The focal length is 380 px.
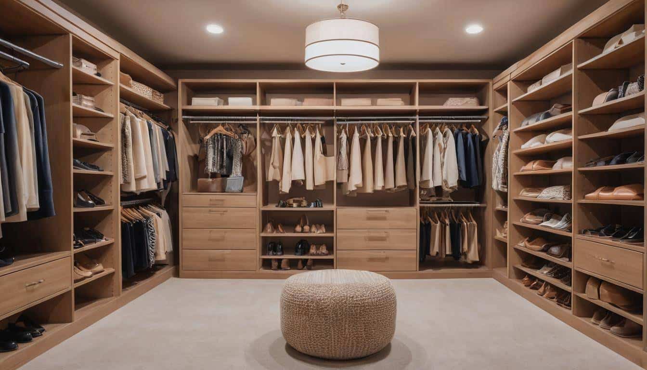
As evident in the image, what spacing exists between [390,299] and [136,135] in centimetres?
262

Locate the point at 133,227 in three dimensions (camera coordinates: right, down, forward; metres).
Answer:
(-1.72, 0.38, 3.44)

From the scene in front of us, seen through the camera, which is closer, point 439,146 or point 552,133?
point 552,133

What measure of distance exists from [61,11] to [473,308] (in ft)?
12.3

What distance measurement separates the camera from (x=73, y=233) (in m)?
2.93

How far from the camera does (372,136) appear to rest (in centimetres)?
429

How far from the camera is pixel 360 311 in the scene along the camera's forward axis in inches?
82.7

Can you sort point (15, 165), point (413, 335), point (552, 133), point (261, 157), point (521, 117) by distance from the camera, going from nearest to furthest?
point (15, 165), point (413, 335), point (552, 133), point (521, 117), point (261, 157)

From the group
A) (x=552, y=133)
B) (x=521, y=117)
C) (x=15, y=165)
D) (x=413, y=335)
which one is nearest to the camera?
(x=15, y=165)

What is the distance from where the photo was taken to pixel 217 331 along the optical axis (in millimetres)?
2693

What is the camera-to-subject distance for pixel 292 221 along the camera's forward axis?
187 inches

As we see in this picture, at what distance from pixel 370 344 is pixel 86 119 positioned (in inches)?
111

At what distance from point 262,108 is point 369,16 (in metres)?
1.62

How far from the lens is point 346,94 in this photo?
474cm

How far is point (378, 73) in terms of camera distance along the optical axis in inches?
187

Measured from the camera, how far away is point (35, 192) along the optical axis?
2.23m

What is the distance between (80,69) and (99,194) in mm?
999

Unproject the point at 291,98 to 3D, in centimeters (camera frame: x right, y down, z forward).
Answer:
(-40, -106, 467)

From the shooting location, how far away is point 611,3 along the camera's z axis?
2430 millimetres

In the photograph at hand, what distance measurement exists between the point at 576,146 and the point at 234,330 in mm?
2802

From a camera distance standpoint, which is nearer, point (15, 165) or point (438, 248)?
point (15, 165)

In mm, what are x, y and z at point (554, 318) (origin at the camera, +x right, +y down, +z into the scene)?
(1802, 1039, 2971)
